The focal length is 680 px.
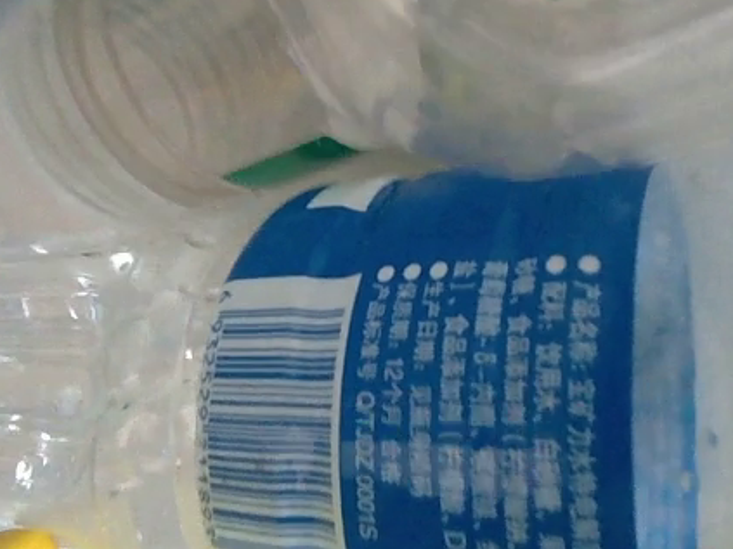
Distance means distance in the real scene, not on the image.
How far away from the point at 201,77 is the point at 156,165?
22 millimetres

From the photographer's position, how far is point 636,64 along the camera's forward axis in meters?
0.10

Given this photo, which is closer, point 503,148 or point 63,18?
point 503,148

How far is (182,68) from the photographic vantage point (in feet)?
0.45

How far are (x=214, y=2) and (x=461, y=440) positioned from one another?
0.327 ft

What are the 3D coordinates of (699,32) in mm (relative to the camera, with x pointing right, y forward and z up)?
(46, 95, 34)

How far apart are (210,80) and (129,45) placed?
0.02 metres

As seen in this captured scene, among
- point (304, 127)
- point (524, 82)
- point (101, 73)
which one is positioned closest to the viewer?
point (524, 82)

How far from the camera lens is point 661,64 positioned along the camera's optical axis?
0.321 ft

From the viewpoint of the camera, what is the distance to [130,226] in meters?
0.15

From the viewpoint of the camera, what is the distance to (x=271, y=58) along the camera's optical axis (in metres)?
0.13

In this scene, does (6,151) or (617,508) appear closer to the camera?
(617,508)

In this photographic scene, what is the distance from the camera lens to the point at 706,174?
0.10 metres

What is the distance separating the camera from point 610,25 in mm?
100

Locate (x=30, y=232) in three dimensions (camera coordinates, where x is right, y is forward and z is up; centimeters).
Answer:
(-8.2, 17.0, 1.0)

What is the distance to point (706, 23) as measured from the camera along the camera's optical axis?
9.4cm

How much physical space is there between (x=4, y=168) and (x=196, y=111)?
6.4cm

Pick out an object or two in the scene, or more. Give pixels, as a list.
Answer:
- blue-labelled bottle [447,515]
